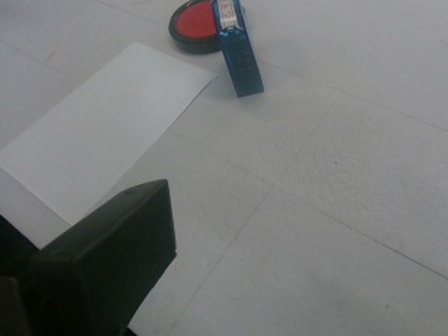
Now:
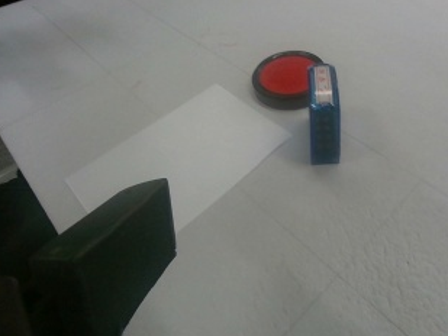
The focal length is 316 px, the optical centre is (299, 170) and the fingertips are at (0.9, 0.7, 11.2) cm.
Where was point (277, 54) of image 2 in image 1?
[190, 1]
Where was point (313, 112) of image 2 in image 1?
[223, 39]
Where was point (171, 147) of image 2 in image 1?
[98, 108]
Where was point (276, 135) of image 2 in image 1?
[201, 77]
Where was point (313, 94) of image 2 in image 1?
[219, 22]
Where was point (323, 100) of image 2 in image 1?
[229, 25]
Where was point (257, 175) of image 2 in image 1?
[187, 117]
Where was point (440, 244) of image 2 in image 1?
[362, 141]
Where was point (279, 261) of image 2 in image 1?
[217, 185]
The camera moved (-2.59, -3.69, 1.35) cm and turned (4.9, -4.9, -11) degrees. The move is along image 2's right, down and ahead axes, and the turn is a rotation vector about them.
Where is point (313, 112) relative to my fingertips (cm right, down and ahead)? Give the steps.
Same point in image 1: (223, 39)
Lens distortion: small
Without the rotation = (223, 39) rotated by (-4.9, 4.9, 11) degrees = (275, 62)
Parallax in y = 62 − 112 = -50 px
Pixels from centre = 62 − 170 = -108 px
Depth = (focal length × move down − pixels from centre × move ahead) / parallax = (316 × (-3.69) − (-108) × 1.35) / (-50) = (-1166.04 − (-145.8)) / (-50) = -1020.24 / (-50) = 20.4 cm
Right of the camera = (x − centre x) × depth / focal length = (313 − 299) × 20.4 / 316 = 0.9 cm
Down from the camera = (y − centre y) × depth / focal length = (112 − 170) × 20.4 / 316 = -3.7 cm
From the fingertips = (right, down, depth) − fingertips = (0.9, -3.7, 20.4) − (0.9, 0.7, 11.2) = (0.0, -4.4, 9.2) cm
Between the fingers? no
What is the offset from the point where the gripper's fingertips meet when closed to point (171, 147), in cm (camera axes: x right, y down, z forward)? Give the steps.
Same point in image 1: (98, 108)
Lens distortion: small
Without the rotation = (98, 108) rotated by (-4.9, 4.9, 11) degrees = (149, 106)
Parallax in y = 106 − 147 = -41 px
Pixels from centre = 106 − 170 = -64 px
Depth = (focal length × move down − pixels from centre × move ahead) / parallax = (316 × (-3.69) − (-64) × 1.35) / (-41) = (-1166.04 − (-86.4)) / (-41) = -1079.64 / (-41) = 26.3 cm
Right of the camera = (x − centre x) × depth / focal length = (171 − 299) × 26.3 / 316 = -10.7 cm
Down from the camera = (y − centre y) × depth / focal length = (147 − 170) × 26.3 / 316 = -1.9 cm
From the fingertips = (right, down, depth) − fingertips = (-10.7, -1.9, 26.3) − (0.9, 0.7, 11.2) = (-11.6, -2.6, 15.1) cm
Between the fingers? no
